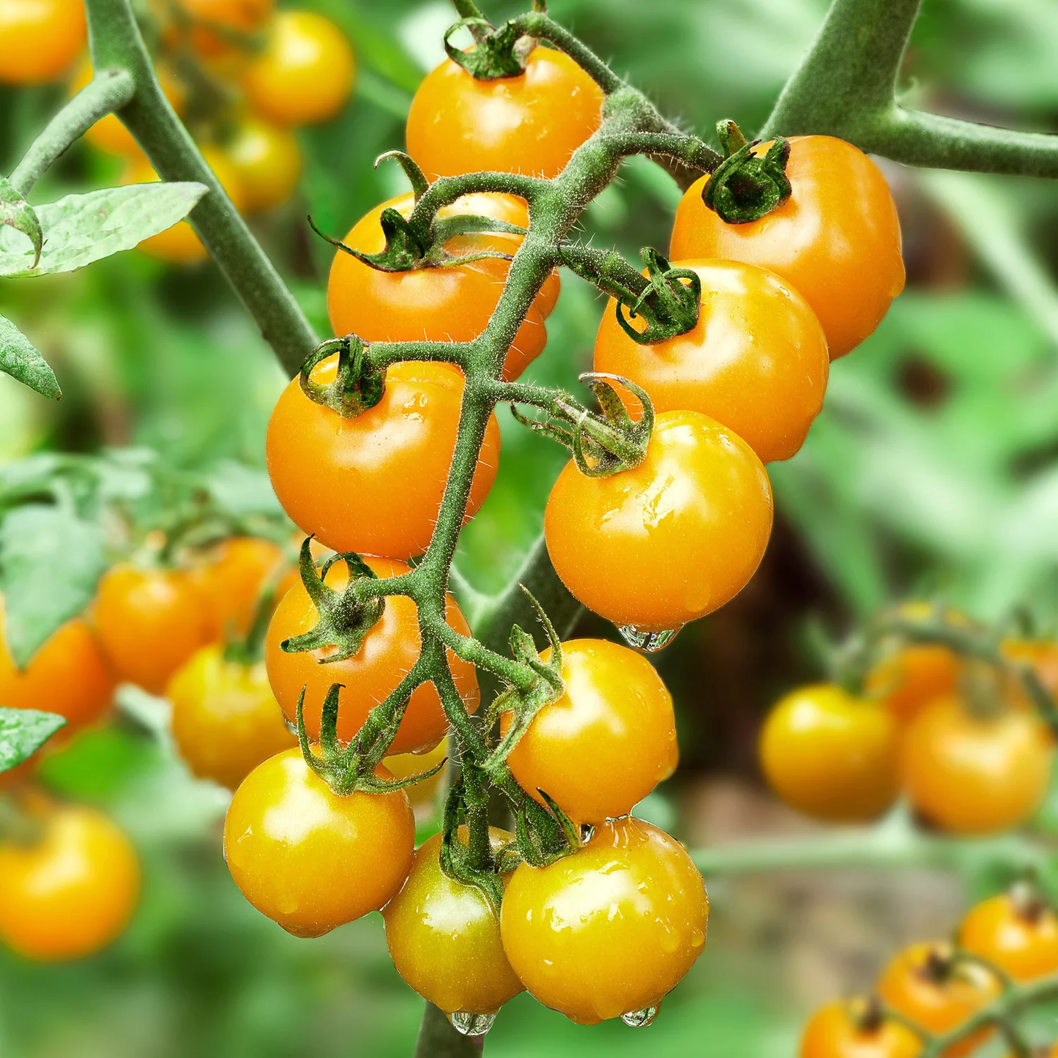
### is the camera less than 500 mm away from the water droplet at (646, 638)
yes

### Can you tell me which is farther away, the orange cherry tomato at (373, 460) or pixel (1002, 148)?
pixel (1002, 148)

### Given 300 mm, is the tomato calyx at (747, 178) nearer the camera than that?
yes

### How distant is the water droplet at (646, 638) from the orange cherry tomato at (373, 460)? (in mm) No need to be exact.
44

### please estimate depth for pixel (629, 112)
(in mm) No need to be exact.
256

### What's the z-distance of pixel (886, 270) from the camera? (in mm) No need to be exact.
259

